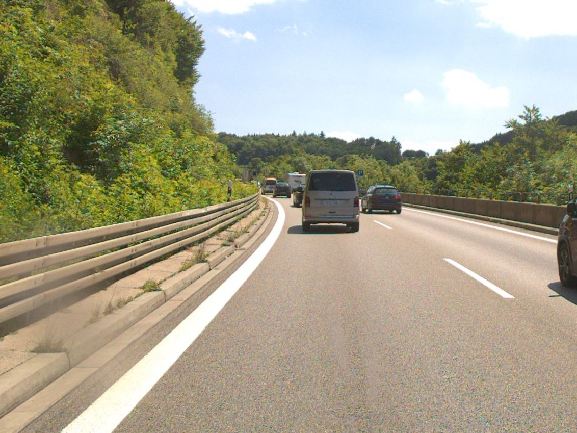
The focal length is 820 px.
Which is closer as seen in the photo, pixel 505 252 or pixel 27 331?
pixel 27 331

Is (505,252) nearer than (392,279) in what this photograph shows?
No

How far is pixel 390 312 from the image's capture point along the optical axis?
9821 mm

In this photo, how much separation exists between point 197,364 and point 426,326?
2.89m

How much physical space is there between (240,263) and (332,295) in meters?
4.85

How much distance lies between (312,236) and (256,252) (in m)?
5.85

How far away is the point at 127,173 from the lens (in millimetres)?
18752

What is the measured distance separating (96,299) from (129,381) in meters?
3.69

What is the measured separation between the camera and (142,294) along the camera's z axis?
1058cm

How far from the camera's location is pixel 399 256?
17817mm

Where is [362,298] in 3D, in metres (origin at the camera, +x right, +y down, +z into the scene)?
(1.01, 1.06, 11.12)

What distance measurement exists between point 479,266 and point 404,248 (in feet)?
14.4

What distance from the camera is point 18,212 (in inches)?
443

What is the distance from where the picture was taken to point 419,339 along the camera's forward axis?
26.8 ft

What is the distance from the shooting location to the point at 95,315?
28.7 feet

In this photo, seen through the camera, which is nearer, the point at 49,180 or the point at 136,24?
the point at 49,180

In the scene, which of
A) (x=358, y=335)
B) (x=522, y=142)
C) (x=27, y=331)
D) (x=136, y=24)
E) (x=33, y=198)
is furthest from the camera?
(x=522, y=142)

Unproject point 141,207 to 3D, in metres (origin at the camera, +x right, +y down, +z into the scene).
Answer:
(-2.78, -0.17, 16.05)

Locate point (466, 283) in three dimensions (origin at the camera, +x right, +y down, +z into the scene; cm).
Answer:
(278, 101, 1274)

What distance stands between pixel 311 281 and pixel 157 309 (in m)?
3.42

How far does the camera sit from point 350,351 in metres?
7.64

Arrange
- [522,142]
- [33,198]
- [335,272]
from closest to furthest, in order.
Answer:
[33,198] → [335,272] → [522,142]

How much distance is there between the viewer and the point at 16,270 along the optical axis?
7603 millimetres
